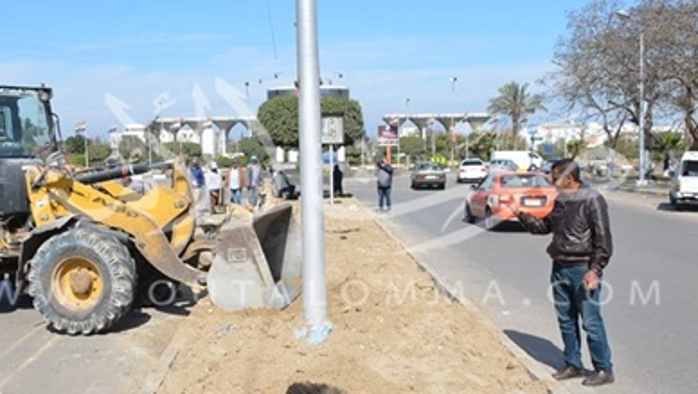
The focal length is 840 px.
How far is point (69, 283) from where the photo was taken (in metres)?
9.04

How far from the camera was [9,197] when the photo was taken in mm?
9747

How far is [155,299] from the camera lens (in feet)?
34.8

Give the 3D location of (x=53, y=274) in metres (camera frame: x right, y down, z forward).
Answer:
(-3.19, 0.83, 8.91)

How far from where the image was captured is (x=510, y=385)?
6713 mm

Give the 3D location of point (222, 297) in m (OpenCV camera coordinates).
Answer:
(-1.41, 1.12, 9.25)

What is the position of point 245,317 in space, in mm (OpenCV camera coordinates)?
(-1104, 1286, 8892)

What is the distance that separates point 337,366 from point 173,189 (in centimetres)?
491

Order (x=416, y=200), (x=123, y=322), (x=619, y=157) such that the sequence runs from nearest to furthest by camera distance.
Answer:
(x=123, y=322)
(x=416, y=200)
(x=619, y=157)

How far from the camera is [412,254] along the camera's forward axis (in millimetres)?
15135

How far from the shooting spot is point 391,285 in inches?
435

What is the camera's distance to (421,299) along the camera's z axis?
10.3 m

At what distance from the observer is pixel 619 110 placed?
50223mm

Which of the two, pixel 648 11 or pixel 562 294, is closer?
pixel 562 294

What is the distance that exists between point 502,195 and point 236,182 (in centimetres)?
1223

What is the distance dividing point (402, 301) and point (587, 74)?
39102 millimetres

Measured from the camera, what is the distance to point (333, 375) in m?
5.94

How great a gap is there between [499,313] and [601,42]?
3727 cm

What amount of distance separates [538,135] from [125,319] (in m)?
45.0

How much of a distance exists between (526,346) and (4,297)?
750 cm

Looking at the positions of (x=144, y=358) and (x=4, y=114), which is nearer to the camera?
(x=144, y=358)

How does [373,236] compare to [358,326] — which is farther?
[373,236]

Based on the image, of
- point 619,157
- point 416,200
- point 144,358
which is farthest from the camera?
point 619,157
